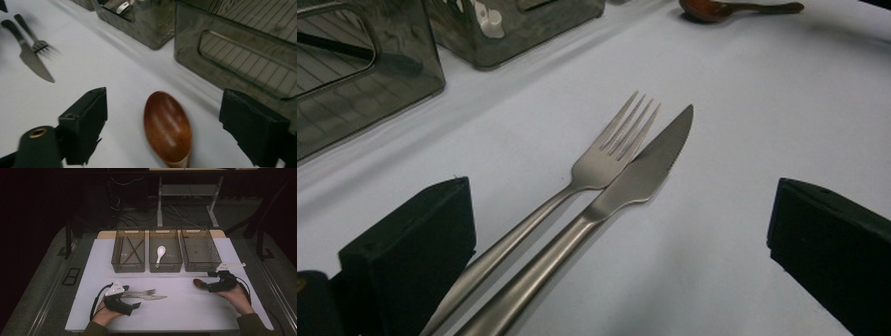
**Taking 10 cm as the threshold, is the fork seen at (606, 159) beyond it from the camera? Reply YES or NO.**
YES

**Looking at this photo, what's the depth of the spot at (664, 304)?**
12.4 cm

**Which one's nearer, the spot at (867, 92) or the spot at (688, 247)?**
the spot at (688, 247)

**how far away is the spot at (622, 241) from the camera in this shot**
14.0 cm

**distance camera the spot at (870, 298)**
6.2 cm

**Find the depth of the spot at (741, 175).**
17.7 cm

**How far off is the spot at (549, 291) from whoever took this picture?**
12.2 cm

